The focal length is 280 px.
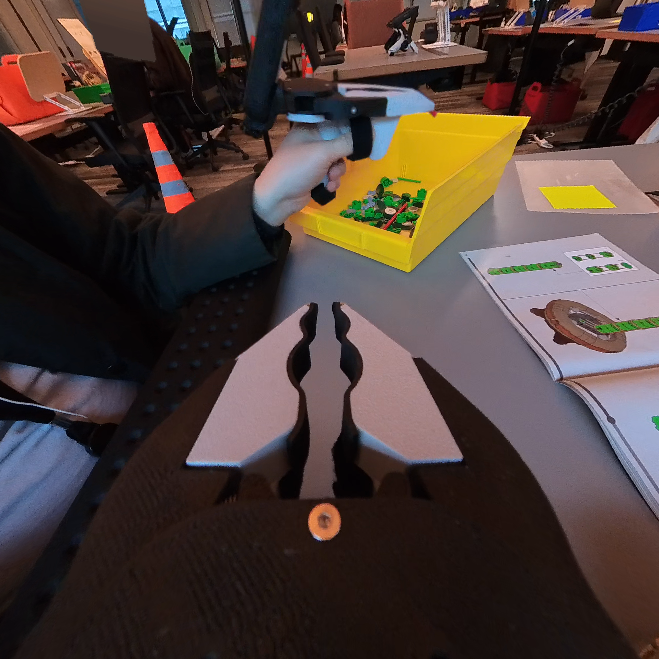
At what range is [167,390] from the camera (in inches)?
9.25

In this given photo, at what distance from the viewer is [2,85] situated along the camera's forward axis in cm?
173.6

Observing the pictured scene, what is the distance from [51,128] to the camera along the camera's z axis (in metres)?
1.73

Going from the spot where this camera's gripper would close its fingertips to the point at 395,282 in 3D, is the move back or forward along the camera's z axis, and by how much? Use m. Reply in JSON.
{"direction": "forward", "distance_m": 0.182}

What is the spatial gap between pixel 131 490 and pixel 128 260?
0.37m

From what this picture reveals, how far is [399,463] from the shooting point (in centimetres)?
6.4

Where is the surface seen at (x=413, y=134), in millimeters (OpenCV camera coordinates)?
(148, -346, 489)

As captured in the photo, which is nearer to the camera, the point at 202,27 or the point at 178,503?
the point at 178,503

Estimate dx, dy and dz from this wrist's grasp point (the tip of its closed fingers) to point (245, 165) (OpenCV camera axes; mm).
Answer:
(-912, -1763, 2843)

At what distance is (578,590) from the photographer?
0.148 feet

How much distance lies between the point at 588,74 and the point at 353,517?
6250mm

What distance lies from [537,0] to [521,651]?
512.3cm

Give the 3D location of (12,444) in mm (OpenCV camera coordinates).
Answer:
(-251, 91, 219)

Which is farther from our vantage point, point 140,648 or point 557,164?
point 557,164

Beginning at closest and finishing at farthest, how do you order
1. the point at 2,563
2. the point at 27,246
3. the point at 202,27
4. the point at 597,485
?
the point at 597,485 < the point at 2,563 < the point at 27,246 < the point at 202,27

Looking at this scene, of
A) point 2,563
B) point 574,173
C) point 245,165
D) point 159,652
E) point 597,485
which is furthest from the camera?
point 245,165

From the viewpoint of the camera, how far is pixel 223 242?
330 millimetres

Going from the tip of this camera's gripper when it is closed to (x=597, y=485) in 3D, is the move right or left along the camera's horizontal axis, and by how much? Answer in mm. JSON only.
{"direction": "right", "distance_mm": 173}

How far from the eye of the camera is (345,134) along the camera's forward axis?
0.939ft

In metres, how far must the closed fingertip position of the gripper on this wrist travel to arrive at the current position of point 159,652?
0.13

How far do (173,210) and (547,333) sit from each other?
1532 mm

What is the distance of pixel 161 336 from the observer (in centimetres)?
36.1

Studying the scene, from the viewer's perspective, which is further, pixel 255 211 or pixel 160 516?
pixel 255 211

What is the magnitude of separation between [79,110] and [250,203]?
276.2 centimetres

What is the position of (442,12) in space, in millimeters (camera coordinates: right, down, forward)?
(598, -1680, 1465)

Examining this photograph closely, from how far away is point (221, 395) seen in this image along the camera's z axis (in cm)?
8.1

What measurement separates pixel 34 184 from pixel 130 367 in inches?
7.65
